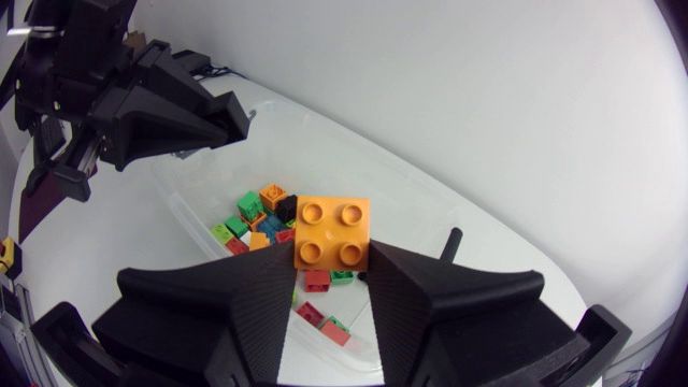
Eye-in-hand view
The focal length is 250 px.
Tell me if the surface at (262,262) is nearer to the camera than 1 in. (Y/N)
N

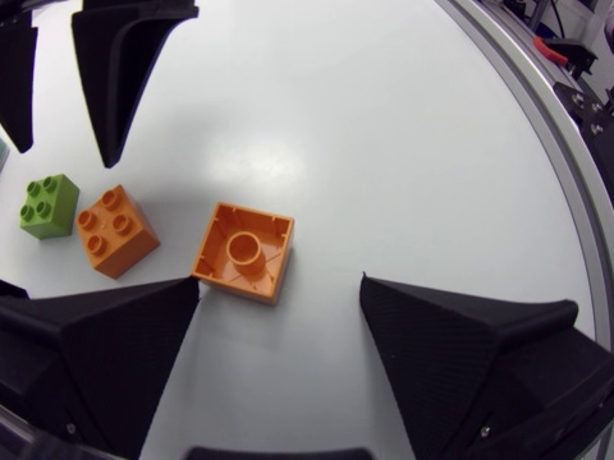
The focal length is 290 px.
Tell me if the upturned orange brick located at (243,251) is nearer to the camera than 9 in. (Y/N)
Y

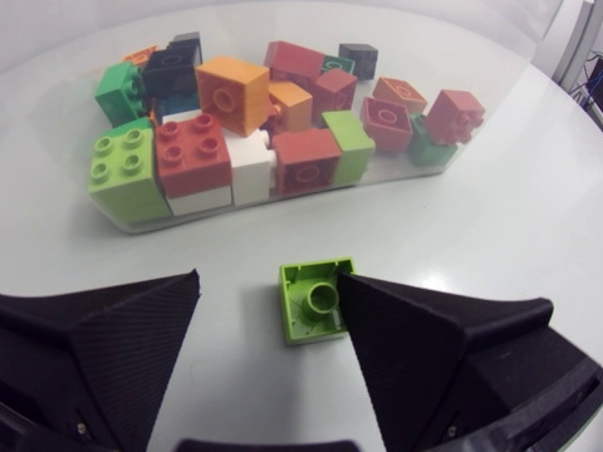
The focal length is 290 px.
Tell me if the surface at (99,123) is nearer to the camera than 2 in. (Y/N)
N

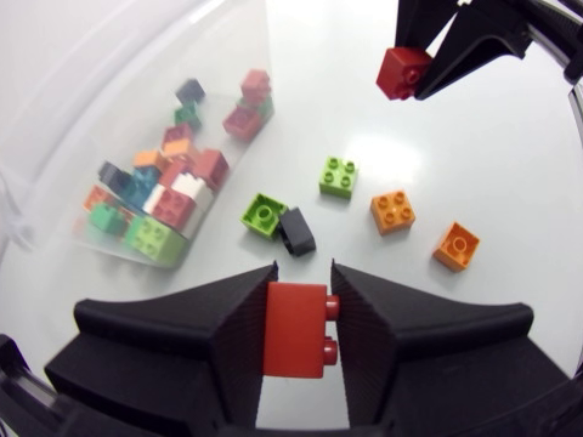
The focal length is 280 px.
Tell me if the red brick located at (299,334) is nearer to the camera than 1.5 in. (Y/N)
N

